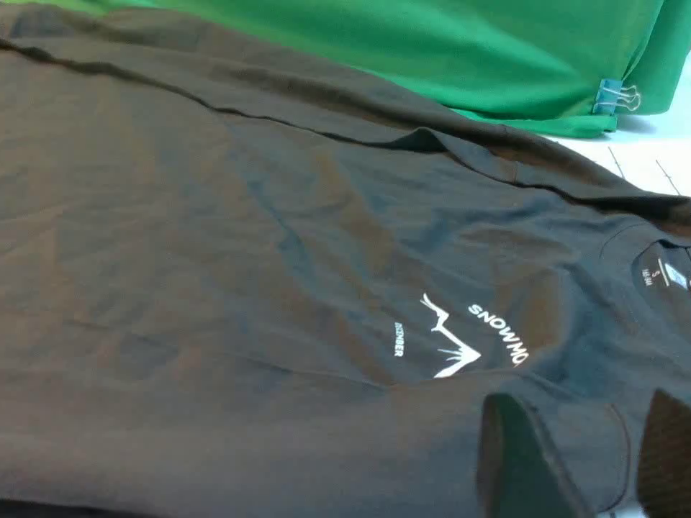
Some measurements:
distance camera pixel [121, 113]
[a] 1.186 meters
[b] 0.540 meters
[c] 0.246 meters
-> b
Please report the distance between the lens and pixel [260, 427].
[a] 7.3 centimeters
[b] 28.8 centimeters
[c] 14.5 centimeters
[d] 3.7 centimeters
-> b
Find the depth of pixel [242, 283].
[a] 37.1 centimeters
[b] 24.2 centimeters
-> a
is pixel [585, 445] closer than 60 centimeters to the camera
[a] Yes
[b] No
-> a
